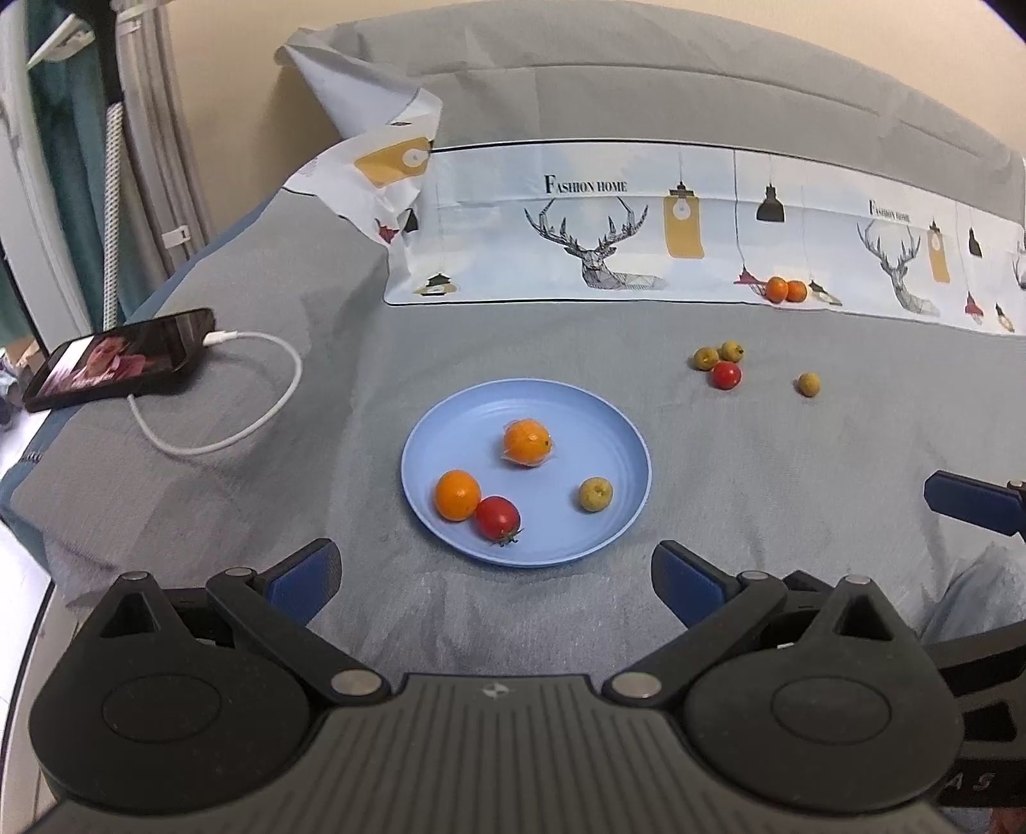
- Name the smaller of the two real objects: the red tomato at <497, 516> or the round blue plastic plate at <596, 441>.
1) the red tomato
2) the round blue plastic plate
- 1
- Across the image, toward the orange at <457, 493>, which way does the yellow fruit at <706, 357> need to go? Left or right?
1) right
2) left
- 2
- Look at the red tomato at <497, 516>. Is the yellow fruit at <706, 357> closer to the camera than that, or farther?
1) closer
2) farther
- 2
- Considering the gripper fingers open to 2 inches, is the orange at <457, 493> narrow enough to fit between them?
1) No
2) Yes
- 2
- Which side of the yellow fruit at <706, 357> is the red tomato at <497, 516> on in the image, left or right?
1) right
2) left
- 2
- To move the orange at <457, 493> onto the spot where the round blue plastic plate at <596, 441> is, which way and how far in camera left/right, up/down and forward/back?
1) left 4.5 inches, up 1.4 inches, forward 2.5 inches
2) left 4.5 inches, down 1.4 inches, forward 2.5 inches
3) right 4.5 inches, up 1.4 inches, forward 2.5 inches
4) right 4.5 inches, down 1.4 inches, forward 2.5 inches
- 3
